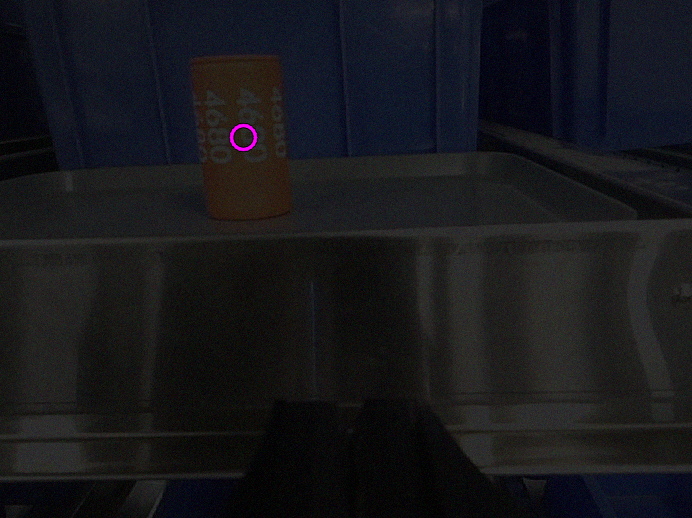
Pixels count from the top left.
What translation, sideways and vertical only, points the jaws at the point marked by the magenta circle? 4.8cm left, then 2.6cm up
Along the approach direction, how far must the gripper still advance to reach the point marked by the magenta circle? 20.9cm
